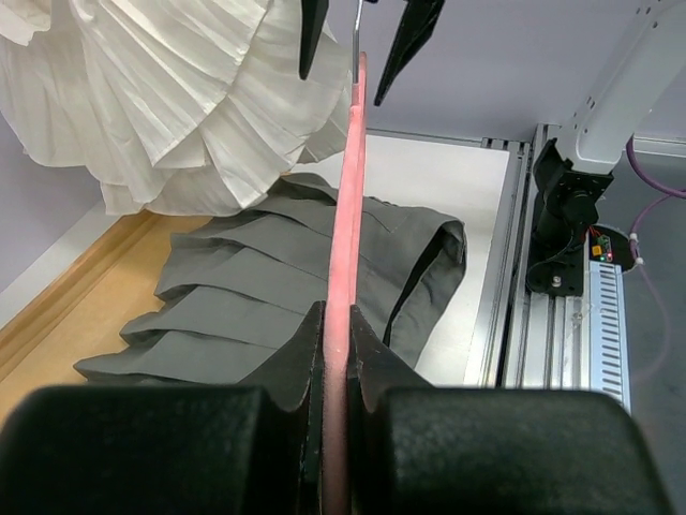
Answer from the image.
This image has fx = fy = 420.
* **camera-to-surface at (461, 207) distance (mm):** 679
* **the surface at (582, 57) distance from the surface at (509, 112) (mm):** 147
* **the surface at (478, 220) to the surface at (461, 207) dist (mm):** 39
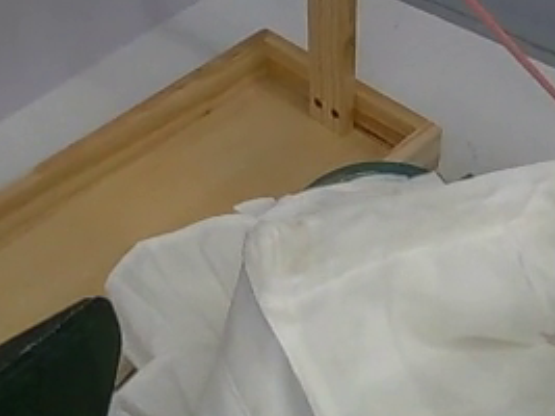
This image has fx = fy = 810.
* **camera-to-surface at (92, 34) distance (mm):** 896
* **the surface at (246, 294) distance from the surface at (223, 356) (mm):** 31
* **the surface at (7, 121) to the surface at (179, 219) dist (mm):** 239
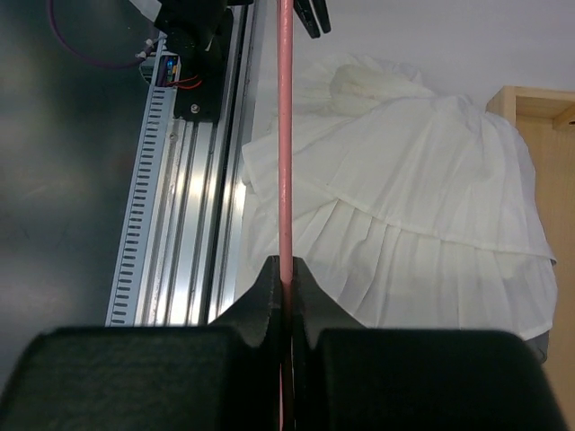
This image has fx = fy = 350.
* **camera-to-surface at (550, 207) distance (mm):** 487
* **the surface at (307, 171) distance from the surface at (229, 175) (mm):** 186
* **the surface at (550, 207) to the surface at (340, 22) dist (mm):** 423
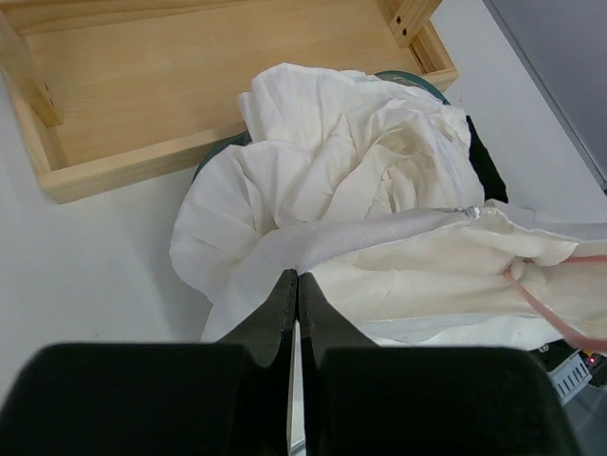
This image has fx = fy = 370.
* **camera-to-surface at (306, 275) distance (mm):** 135
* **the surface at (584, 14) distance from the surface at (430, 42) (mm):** 333
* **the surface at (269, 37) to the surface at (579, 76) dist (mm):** 597
